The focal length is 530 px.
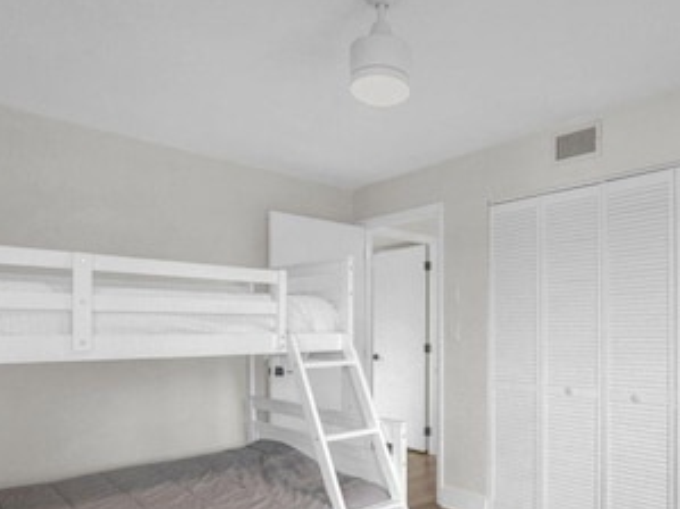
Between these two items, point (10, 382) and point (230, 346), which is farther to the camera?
point (10, 382)

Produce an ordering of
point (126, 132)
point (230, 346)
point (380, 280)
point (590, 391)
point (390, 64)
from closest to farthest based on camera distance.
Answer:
point (390, 64) < point (230, 346) < point (590, 391) < point (126, 132) < point (380, 280)

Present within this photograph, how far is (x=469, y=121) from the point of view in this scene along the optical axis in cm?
311

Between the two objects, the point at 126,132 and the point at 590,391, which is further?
the point at 126,132

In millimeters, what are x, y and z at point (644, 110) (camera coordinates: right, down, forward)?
(1603, -730, 2716)

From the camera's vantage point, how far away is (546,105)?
2.85 meters

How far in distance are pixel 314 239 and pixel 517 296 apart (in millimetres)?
1594

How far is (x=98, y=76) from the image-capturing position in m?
2.81

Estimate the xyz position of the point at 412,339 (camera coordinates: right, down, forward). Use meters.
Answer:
(0.78, 0.90, 5.26)

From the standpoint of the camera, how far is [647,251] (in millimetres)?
2599

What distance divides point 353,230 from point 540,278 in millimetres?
1661

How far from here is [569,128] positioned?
305 cm

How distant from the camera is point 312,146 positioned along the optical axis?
360 centimetres

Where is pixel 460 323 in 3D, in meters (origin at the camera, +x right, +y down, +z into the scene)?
(0.85, 0.50, 3.52)

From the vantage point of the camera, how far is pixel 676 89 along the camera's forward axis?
8.51ft

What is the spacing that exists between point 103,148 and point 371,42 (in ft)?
7.01

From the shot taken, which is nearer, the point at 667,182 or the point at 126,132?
the point at 667,182

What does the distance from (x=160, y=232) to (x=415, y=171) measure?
1.81 meters

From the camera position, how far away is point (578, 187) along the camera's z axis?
297 centimetres

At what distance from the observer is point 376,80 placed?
190 cm

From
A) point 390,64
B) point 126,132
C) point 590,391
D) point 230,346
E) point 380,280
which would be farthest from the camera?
point 380,280

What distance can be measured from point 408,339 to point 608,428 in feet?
9.17

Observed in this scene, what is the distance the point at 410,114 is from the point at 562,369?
5.54 ft
